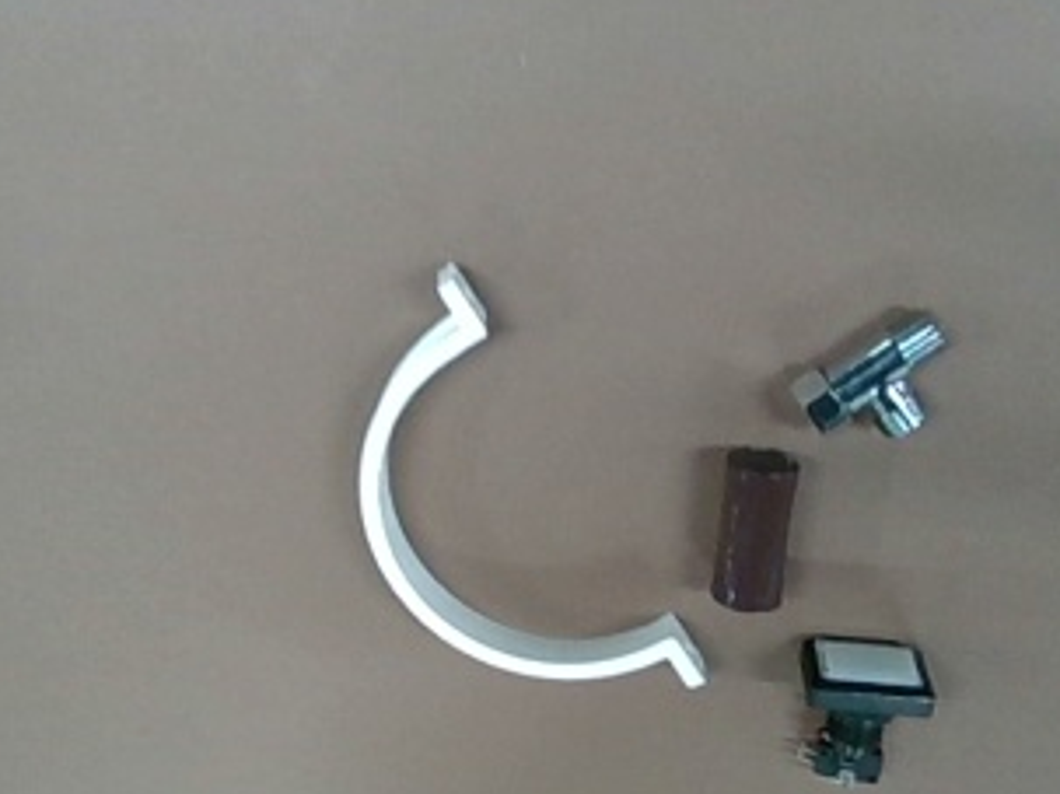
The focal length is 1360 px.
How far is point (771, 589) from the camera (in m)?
0.542
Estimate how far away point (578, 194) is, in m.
0.523
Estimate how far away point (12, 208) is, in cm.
54.1
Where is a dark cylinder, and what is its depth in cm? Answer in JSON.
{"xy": [757, 473], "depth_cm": 52.9}
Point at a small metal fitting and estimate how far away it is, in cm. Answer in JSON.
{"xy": [865, 383], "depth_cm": 51.9}
